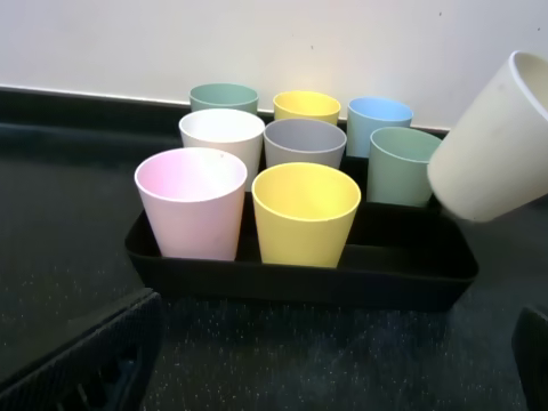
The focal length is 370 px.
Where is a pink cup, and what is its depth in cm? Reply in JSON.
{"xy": [188, 178], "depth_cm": 28.3}
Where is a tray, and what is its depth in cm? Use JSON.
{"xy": [412, 256], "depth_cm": 33.8}
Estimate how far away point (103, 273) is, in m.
0.286
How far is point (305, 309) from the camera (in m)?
0.278
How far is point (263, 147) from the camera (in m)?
0.355
